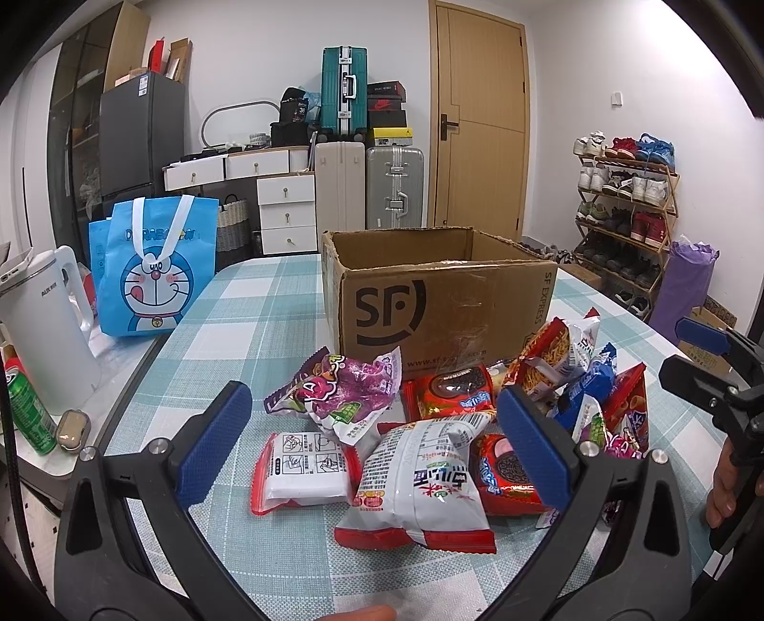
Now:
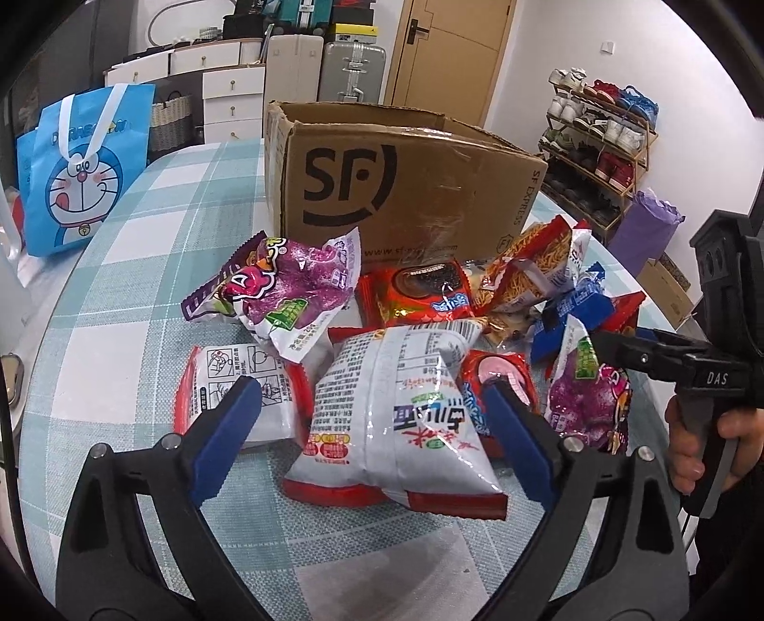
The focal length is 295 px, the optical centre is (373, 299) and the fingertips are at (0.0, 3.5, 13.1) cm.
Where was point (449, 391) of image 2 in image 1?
[454, 461]
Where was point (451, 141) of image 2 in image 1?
[468, 268]
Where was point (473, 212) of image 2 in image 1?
[495, 321]
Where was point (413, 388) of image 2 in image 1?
[428, 459]
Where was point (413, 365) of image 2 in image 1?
[430, 444]
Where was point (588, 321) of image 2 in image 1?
[598, 399]
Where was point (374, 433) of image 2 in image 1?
[400, 489]
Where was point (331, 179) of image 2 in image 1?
[376, 310]
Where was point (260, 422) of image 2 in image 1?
[318, 483]
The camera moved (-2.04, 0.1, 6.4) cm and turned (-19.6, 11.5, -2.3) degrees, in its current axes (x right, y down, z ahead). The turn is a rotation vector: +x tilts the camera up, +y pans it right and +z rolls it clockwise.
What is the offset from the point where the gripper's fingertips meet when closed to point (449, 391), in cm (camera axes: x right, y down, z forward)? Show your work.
In image 1: (454, 461)
Lens distortion: too large to triangulate
Estimated depth ≈ 11.7 cm
Right of the camera ≈ 3.2 cm
Down from the camera ≈ 3.9 cm
From the fingertips = (right, down, depth) - fingertips = (3.2, 3.9, 11.7) - (0.0, 3.5, 13.1) = (3.2, 0.4, -1.4) cm
Between the fingers? maybe
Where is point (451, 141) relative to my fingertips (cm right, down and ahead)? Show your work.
In image 1: (468, 268)
Lens distortion: too large to triangulate
Estimated depth ≈ 19.7 cm
Right of the camera ≈ 6.0 cm
Down from the camera ≈ -12.1 cm
From the fingertips = (right, down, depth) - fingertips = (6.0, -12.1, 19.7) - (0.0, 3.5, 13.1) = (6.0, -15.6, 6.6) cm
Between the fingers? no
